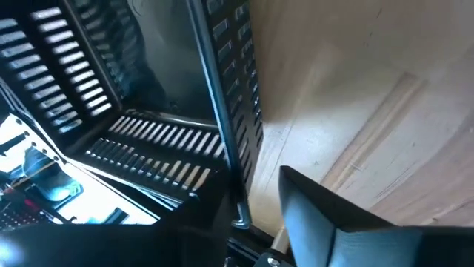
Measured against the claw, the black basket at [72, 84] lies left.
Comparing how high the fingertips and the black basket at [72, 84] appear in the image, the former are lower.
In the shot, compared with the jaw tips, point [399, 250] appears lower.
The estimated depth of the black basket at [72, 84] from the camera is 169 millimetres.
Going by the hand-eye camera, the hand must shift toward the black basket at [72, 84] up.
